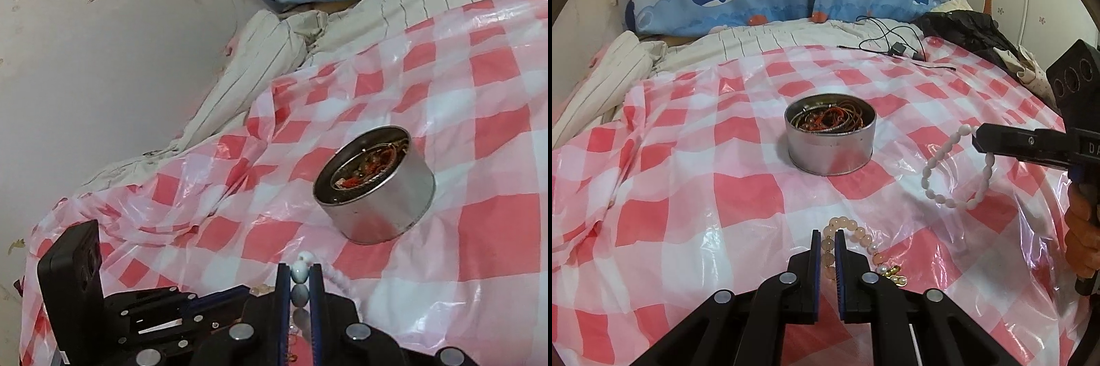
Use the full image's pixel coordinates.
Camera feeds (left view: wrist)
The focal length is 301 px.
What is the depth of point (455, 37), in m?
0.353
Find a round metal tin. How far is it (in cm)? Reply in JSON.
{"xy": [376, 191], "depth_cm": 20.8}
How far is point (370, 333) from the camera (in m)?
0.079
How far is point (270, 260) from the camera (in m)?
0.282
